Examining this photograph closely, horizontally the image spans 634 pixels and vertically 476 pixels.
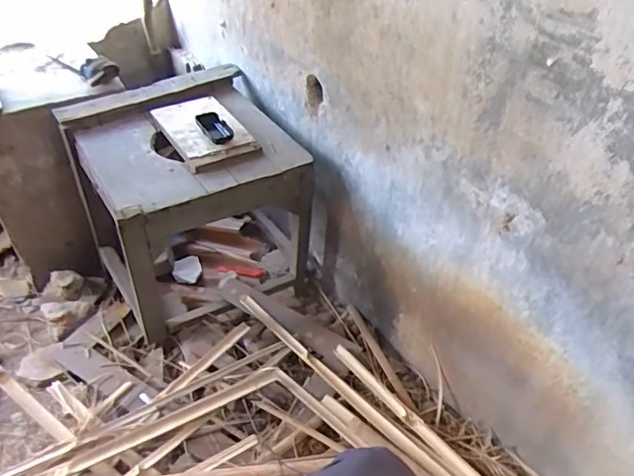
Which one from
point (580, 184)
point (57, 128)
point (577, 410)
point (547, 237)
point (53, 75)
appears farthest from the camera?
point (53, 75)

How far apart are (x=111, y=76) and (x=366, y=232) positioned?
0.69m

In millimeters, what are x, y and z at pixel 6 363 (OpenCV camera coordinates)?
(-694, 280, 1183)

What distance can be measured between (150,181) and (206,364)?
408mm

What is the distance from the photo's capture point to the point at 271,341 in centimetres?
126.1

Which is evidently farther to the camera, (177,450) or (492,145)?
(177,450)

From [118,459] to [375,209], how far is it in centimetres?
68.9

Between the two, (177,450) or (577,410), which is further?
(177,450)

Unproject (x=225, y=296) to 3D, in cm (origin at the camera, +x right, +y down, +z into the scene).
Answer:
(-22.4, 14.3, 128.6)

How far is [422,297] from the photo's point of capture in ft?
3.55

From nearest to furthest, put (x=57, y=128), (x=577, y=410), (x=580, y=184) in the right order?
1. (x=580, y=184)
2. (x=577, y=410)
3. (x=57, y=128)

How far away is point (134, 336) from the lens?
4.048 ft

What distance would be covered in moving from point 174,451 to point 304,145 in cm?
69.6

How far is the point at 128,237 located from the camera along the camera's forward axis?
101.5 centimetres

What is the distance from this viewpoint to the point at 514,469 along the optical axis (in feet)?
3.27

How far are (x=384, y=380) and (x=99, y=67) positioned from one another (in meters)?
0.97

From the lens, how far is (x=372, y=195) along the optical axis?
108.2 cm

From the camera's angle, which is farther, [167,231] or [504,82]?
[167,231]

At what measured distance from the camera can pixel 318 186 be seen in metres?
1.22

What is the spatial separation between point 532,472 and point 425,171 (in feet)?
1.95

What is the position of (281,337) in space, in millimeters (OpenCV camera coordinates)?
(-81, 229, 1216)

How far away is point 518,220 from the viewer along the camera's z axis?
792 millimetres

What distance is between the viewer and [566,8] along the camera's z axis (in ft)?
2.02
